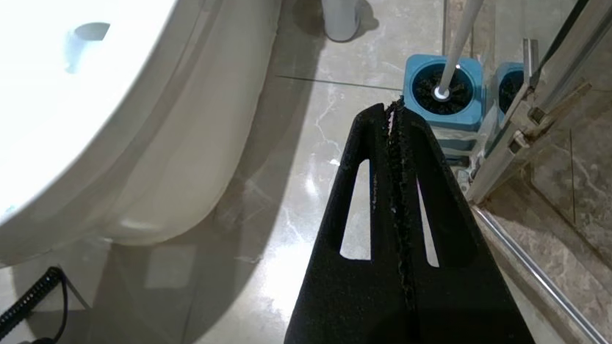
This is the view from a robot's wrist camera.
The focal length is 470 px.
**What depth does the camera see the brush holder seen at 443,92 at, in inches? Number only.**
22.1

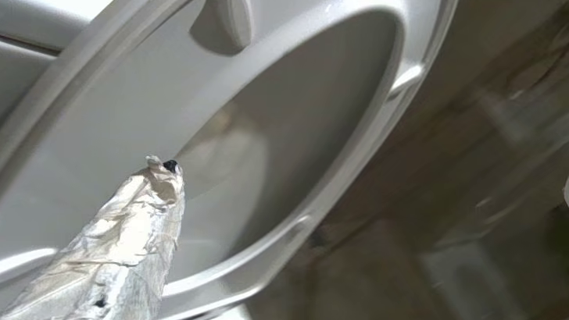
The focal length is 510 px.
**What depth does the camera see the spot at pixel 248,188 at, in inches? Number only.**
19.5

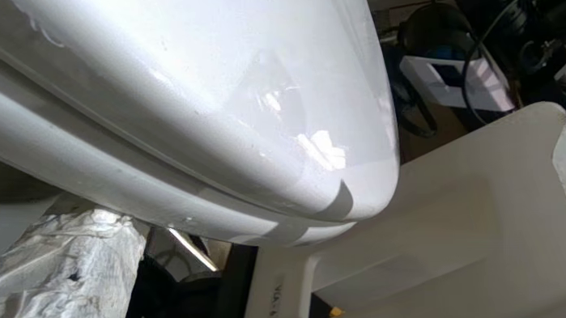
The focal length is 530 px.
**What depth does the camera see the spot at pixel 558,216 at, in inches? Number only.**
10.4

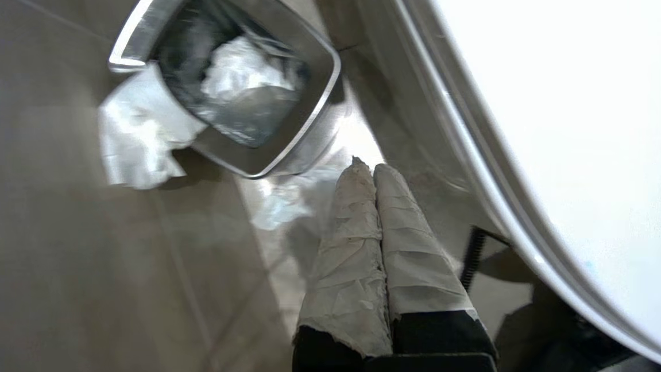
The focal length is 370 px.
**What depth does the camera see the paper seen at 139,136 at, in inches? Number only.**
15.8

